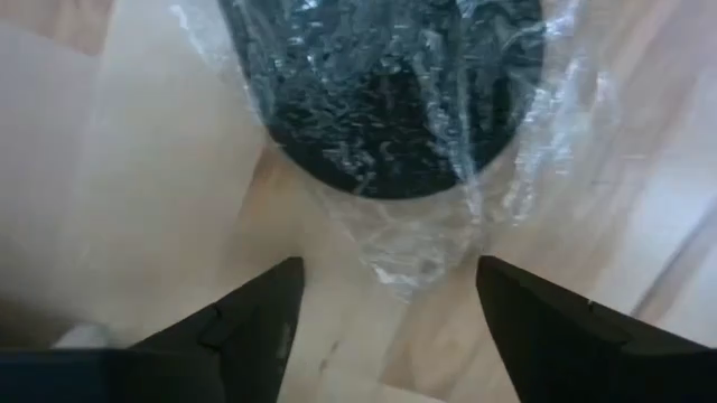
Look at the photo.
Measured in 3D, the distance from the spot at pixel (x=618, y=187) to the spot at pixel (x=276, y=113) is 0.107 m.
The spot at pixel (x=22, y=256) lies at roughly 0.107 m from the camera.
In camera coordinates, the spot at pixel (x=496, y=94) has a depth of 0.092 m.
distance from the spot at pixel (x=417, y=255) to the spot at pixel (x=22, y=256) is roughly 0.120 m
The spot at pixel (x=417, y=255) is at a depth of 0.117 m.
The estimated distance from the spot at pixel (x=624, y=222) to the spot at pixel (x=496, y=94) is 0.067 m.
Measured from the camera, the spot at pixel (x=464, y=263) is 0.119 m away.
